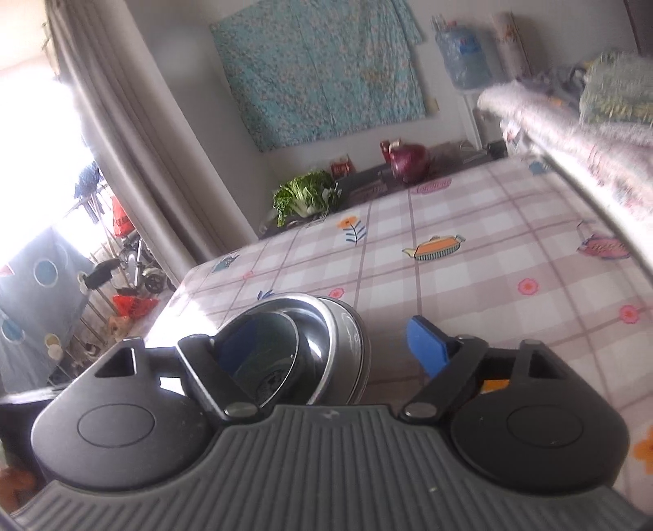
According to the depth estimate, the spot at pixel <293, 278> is 453 mm from the camera.
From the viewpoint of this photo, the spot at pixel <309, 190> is 697 mm away.
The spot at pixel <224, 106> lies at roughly 1881 mm from the camera.
